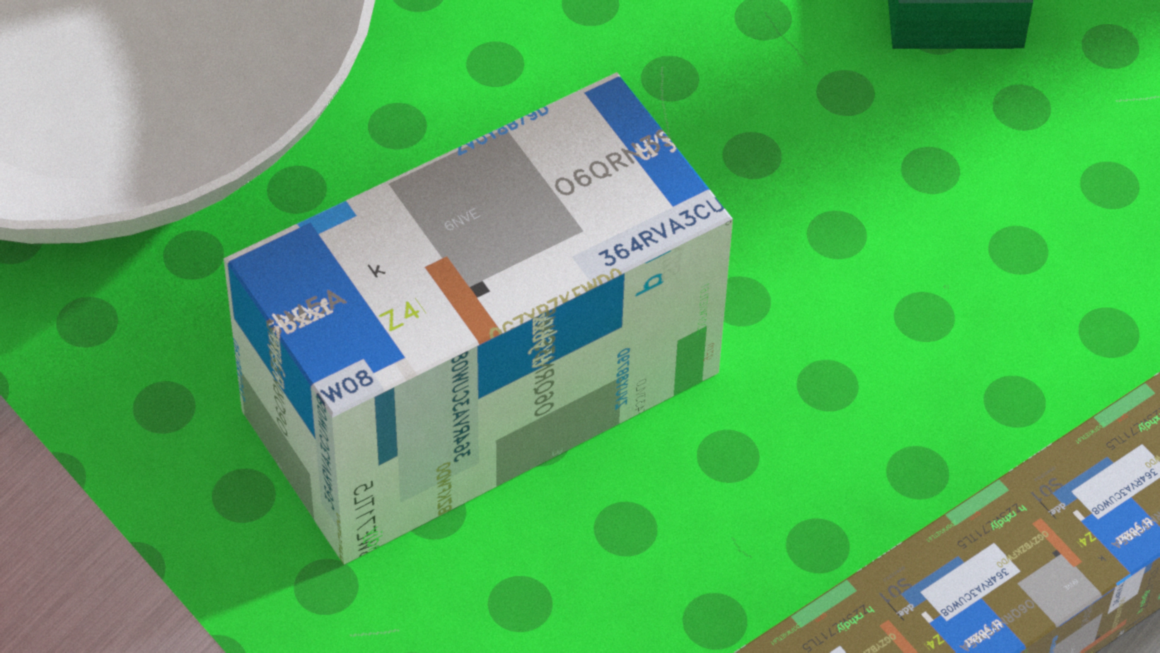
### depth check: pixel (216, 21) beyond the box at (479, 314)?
yep

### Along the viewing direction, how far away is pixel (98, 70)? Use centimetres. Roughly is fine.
106

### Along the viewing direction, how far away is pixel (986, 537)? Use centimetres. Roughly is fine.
93

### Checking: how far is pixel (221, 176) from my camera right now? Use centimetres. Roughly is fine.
98

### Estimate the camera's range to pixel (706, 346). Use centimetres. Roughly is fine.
99

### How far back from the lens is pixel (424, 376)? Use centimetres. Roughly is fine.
91

